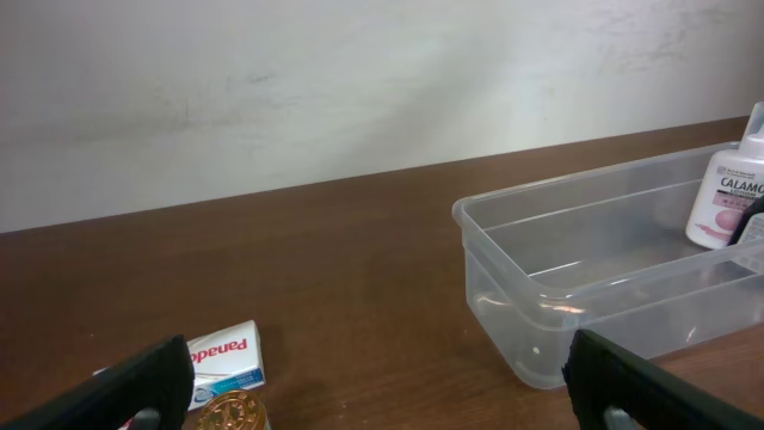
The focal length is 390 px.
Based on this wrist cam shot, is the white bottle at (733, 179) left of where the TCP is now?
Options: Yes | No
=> No
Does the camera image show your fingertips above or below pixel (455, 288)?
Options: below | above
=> below
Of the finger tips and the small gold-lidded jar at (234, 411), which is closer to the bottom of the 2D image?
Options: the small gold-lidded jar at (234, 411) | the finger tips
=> the small gold-lidded jar at (234, 411)
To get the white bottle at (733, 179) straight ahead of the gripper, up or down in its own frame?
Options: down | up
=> down
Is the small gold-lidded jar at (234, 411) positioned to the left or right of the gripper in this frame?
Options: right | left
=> left
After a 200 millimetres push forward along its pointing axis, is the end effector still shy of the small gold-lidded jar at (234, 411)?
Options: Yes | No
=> No
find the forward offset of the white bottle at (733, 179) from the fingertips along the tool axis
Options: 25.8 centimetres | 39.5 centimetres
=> 25.8 centimetres
